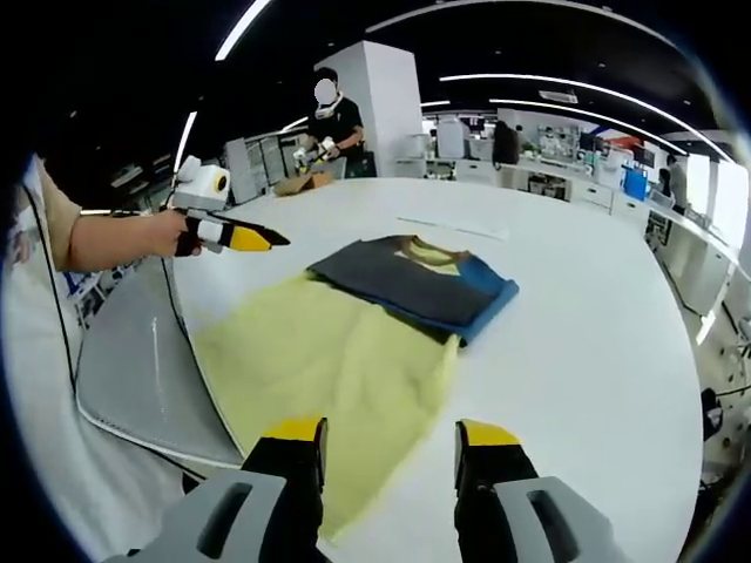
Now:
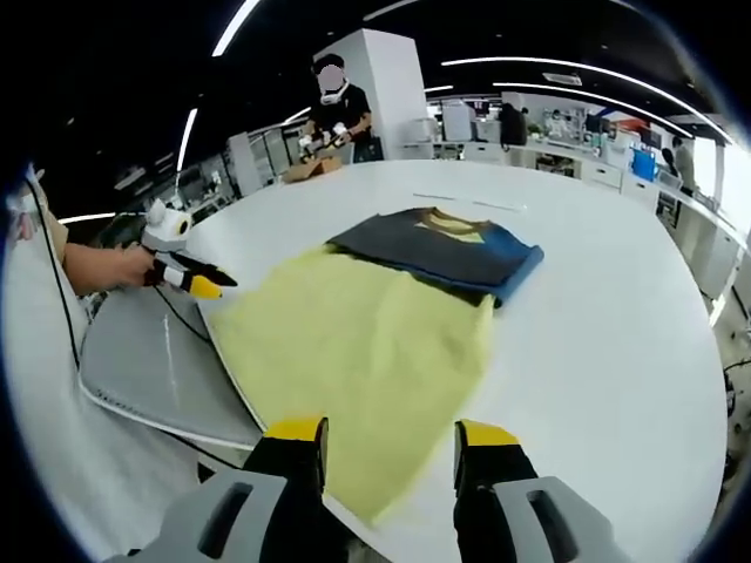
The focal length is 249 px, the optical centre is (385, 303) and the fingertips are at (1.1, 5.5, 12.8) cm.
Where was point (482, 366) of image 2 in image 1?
[441, 405]
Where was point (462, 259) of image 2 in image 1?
[435, 294]
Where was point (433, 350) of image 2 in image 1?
[396, 387]
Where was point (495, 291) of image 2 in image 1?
[461, 331]
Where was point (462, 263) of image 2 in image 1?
[434, 298]
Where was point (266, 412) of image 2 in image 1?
[243, 434]
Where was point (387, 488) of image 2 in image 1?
[345, 512]
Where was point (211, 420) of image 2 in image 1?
[195, 438]
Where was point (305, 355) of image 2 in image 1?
[279, 384]
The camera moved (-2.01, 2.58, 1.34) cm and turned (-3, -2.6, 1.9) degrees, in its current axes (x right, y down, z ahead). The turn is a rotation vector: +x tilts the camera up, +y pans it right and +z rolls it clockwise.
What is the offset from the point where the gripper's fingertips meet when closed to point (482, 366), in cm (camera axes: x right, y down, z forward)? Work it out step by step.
Same point in image 1: (441, 405)
Lens distortion: too large to triangulate
Estimated depth ≈ 19.6 cm
Right of the camera ≈ 8.3 cm
Down from the camera ≈ 5.4 cm
Offset = (right, down, depth) - fingertips = (8.3, 5.4, 19.6) - (1.1, 5.5, 12.8) = (7.2, -0.1, 6.8) cm
Is that point where the fingertips would close? no
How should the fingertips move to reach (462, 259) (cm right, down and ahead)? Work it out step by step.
Same point in image 1: (435, 294)
Lens distortion: too large to triangulate
Estimated depth ≈ 31.2 cm
Right of the camera ≈ 10.2 cm
Down from the camera ≈ -5.7 cm
Offset = (right, down, depth) - fingertips = (10.2, -5.7, 31.2) - (1.1, 5.5, 12.8) = (9.1, -11.2, 18.4) cm
Is that point where the fingertips would close? no
